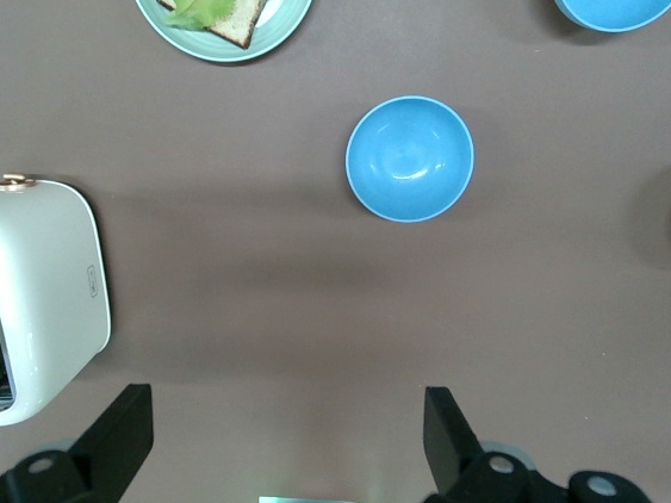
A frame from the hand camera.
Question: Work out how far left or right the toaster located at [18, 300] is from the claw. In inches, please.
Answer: 10.4 to the left

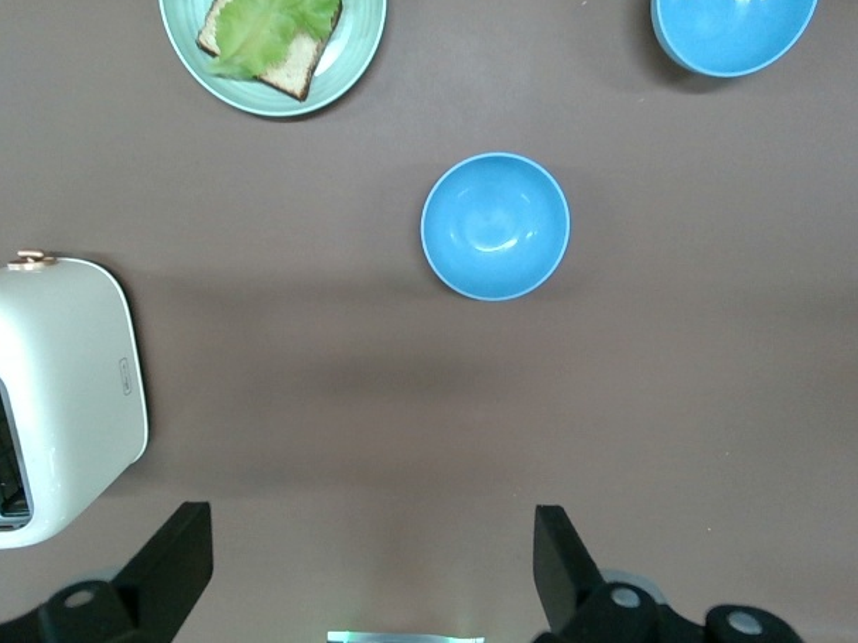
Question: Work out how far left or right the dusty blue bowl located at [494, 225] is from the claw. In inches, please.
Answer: 3.6 to the right

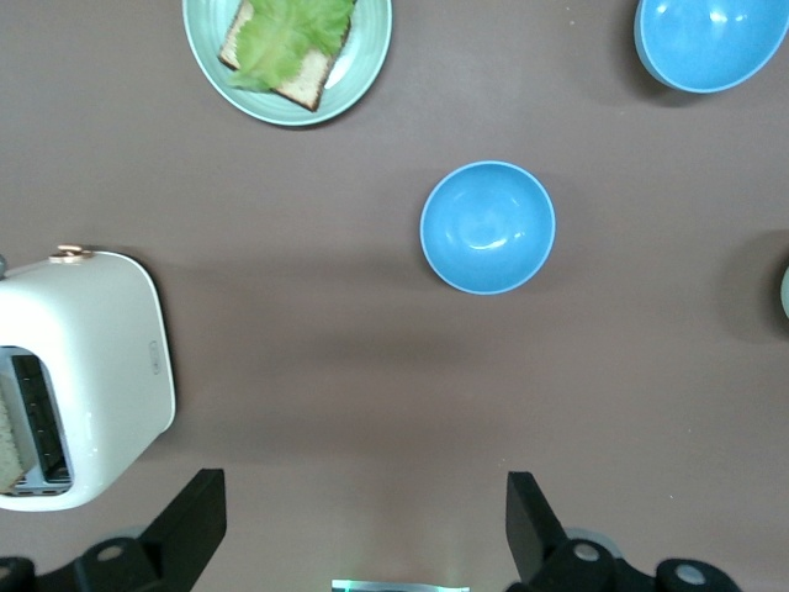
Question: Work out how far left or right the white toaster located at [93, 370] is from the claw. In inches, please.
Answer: 10.4 to the left

